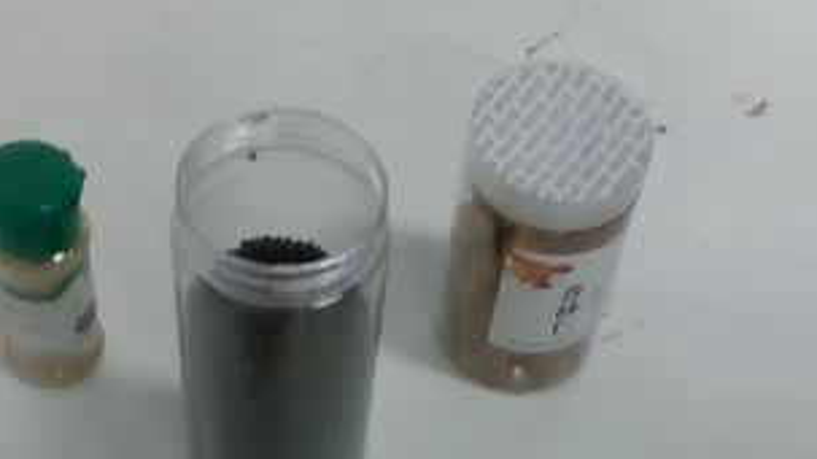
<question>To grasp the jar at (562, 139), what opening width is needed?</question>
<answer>5.9 cm</answer>
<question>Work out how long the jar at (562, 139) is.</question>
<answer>12.7 cm</answer>
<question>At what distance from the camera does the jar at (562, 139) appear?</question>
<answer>55.7 cm</answer>
